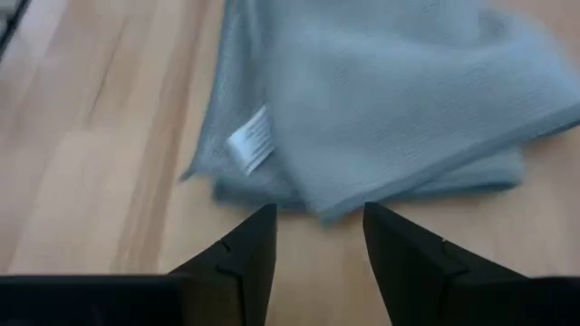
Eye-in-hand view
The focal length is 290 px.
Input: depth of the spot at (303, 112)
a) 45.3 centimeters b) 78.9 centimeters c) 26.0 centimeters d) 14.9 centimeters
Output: d
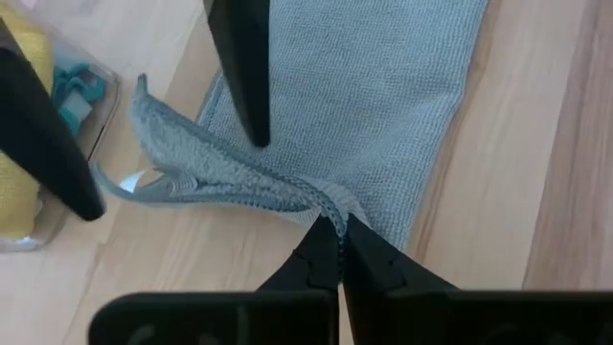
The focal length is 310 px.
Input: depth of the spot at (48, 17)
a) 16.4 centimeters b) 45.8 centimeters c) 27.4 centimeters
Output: c
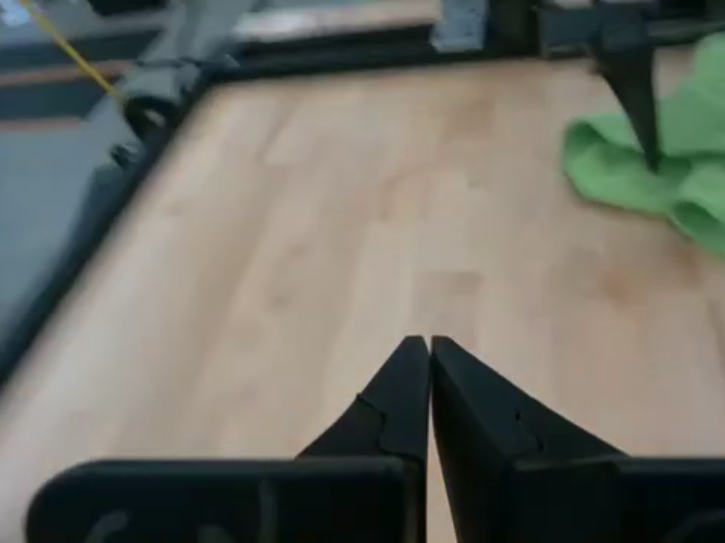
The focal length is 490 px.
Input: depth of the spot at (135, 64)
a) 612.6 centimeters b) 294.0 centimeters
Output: b
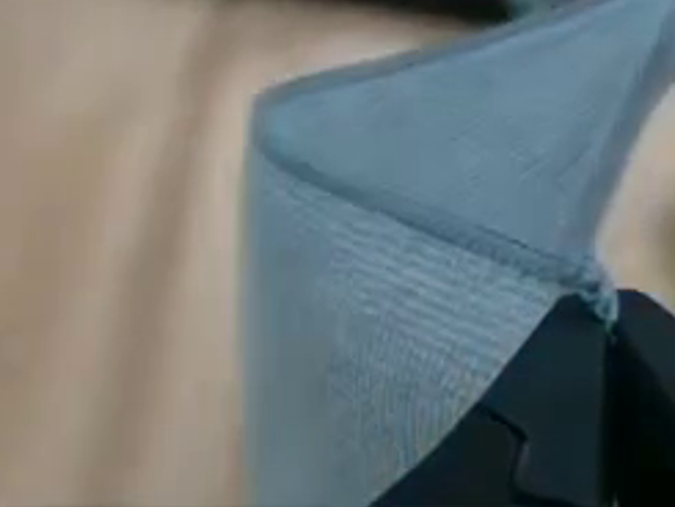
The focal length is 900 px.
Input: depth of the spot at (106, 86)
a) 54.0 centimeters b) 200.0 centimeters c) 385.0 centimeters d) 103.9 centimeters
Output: a
